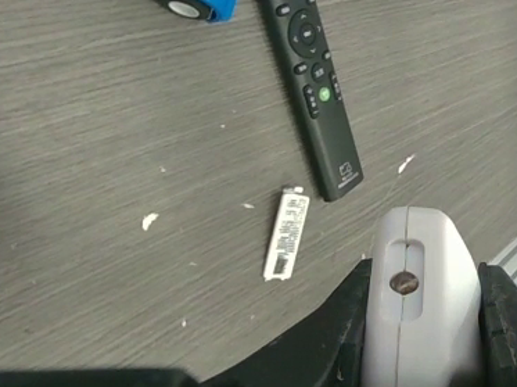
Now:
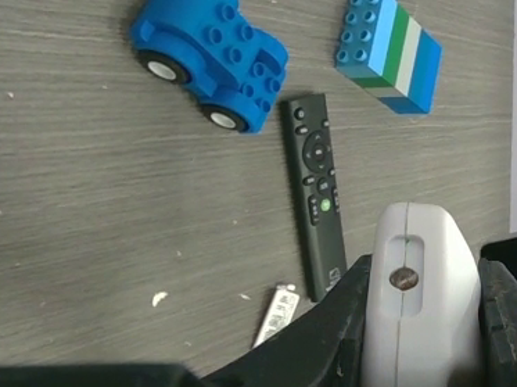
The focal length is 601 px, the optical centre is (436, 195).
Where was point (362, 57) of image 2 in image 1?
out of view
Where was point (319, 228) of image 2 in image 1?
[321, 120]
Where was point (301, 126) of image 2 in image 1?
[282, 6]
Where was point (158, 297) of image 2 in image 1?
[148, 220]
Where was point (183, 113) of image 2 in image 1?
[135, 5]
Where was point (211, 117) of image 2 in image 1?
[169, 6]
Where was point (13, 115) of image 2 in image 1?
out of view
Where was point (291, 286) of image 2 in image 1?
[299, 188]
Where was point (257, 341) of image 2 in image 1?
[269, 251]
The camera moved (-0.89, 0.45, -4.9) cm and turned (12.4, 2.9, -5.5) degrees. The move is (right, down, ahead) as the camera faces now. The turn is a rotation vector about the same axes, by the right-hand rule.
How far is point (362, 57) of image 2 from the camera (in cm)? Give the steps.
Match in image 1: out of view, so can't triangulate
Depth ≈ 44.7 cm
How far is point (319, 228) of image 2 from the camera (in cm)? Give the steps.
Match in image 1: (321, 120)
Lens distortion: small
With the camera's turn undone = (321, 120) rotated by (-12.4, -2.9, 5.5) degrees = (291, 238)
Parallax in x = 291 - 319 = -28 px
Pixels from centre = 291 - 436 = -145 px
Depth = (focal length × move right - pixels from centre × move ahead) / parallax = (601 × (-0.89) - (-145) × (-4.9)) / (-28) = (-534.89 - 710.5) / (-28) = -1245.39 / (-28) = 44.5 cm
